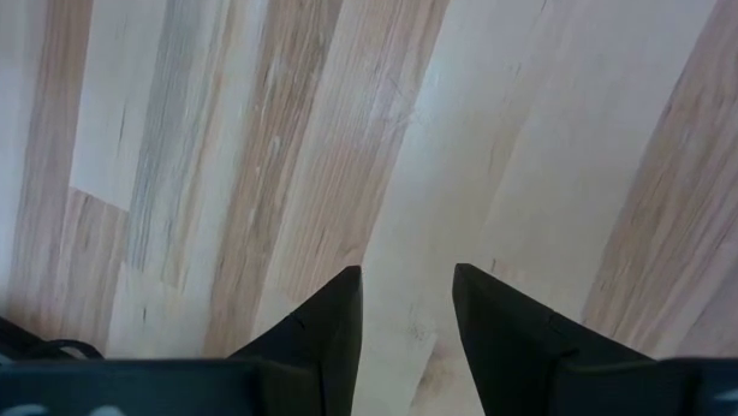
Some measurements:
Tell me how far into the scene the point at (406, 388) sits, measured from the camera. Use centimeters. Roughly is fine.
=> 18 centimeters.
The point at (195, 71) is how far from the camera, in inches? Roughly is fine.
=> 7 inches.
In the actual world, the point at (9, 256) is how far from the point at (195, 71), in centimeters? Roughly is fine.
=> 18 centimeters.
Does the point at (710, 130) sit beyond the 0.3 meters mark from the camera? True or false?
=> False.
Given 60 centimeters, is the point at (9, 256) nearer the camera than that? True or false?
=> True.
